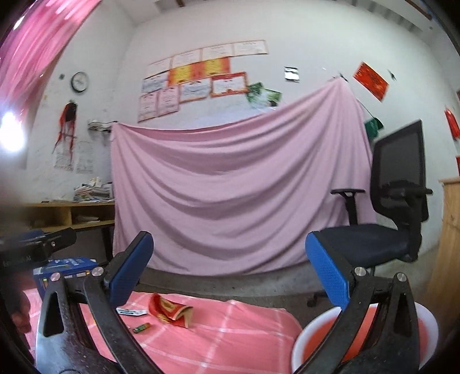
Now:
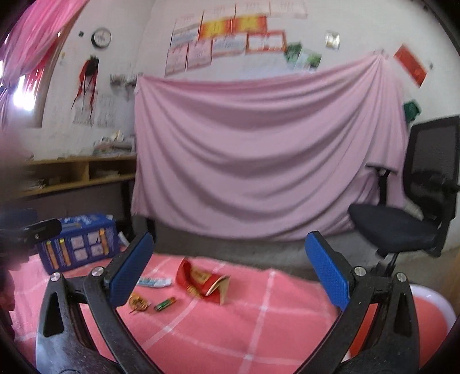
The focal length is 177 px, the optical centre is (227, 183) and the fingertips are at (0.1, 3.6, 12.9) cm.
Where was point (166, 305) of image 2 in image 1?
[142, 329]
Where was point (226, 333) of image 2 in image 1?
[189, 348]
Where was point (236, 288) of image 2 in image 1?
[199, 316]
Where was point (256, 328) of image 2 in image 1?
[214, 344]
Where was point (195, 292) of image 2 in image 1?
[165, 318]
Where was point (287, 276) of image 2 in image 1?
[245, 304]
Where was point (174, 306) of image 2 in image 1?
[148, 329]
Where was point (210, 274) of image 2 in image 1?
[177, 304]
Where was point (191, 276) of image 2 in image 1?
[161, 307]
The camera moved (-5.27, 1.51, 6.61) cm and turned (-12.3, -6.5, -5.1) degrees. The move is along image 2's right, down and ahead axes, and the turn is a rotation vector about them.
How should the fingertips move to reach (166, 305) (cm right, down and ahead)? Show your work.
In image 1: (142, 329)
Lens distortion: too large to triangulate
Depth by eye ≈ 19.5 cm
Right of the camera ≈ -8.6 cm
Down from the camera ≈ 17.4 cm
Offset = (right, down, depth) - fingertips = (-8.6, 17.4, 19.5) - (0.1, 3.6, 12.9) = (-8.7, 13.8, 6.6) cm
Between the fingers? no
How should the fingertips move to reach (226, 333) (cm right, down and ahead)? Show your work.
In image 1: (189, 348)
Lens distortion: too large to triangulate
Depth by eye ≈ 15.5 cm
Right of the camera ≈ -0.1 cm
Down from the camera ≈ 18.1 cm
Offset = (right, down, depth) - fingertips = (-0.1, 18.1, 15.5) - (0.1, 3.6, 12.9) = (-0.2, 14.5, 2.6) cm
Between the fingers? no
